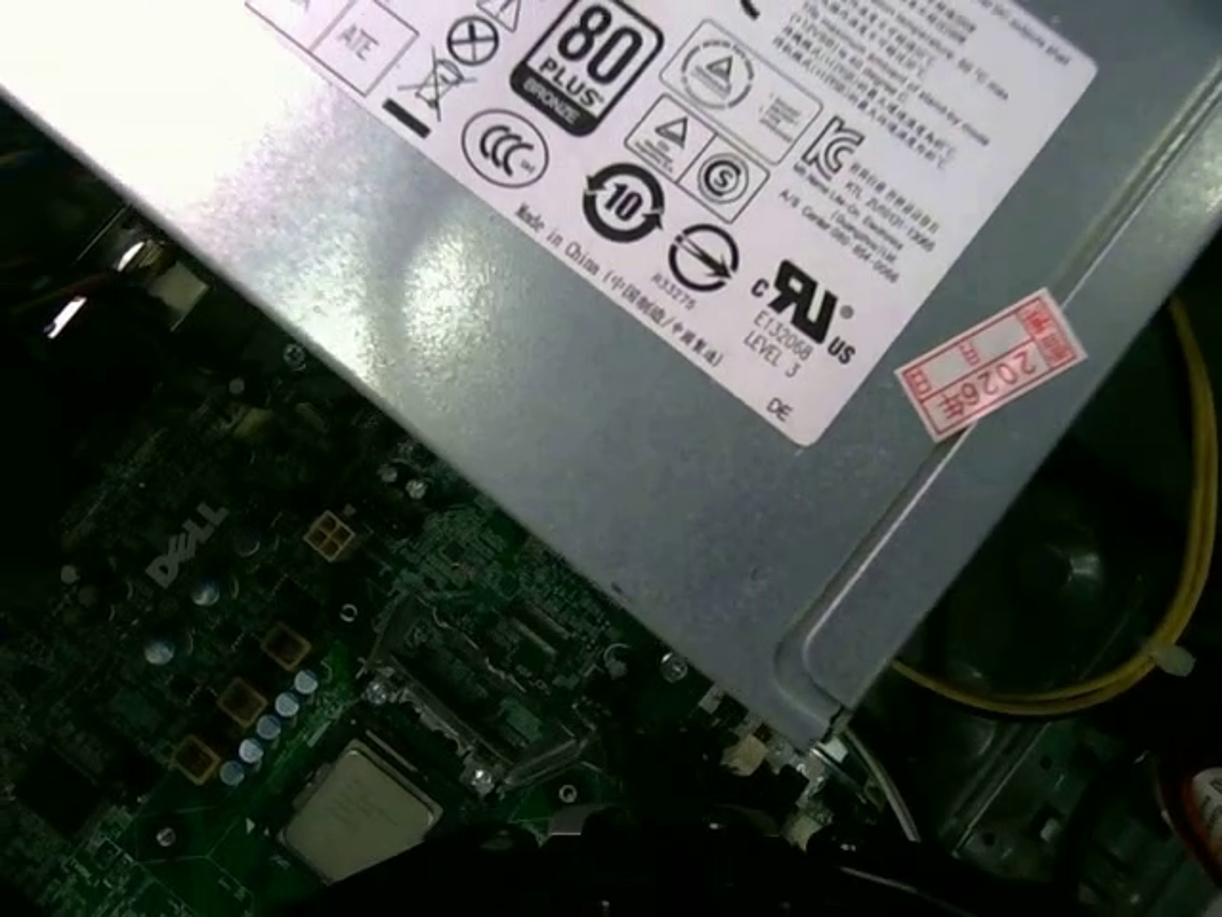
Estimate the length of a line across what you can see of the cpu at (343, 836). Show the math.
Physical size: about 3.4 cm
Endpoints: (313, 872), (400, 773)
Size in pixels = sqrt((400 - 313)^2 + (872 - 773)^2) = 132 px
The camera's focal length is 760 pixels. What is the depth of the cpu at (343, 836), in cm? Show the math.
Depth = focal length * physical size / size in pixels = 760 * 3.4 / 132 = 19.6 cm
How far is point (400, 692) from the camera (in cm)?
19.7
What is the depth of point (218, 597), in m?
0.201
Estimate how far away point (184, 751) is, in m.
0.194
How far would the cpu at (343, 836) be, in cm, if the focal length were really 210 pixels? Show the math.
Depth = focal length * physical size / size in pixels = 210 * 3.4 / 132 = 5.4 cm
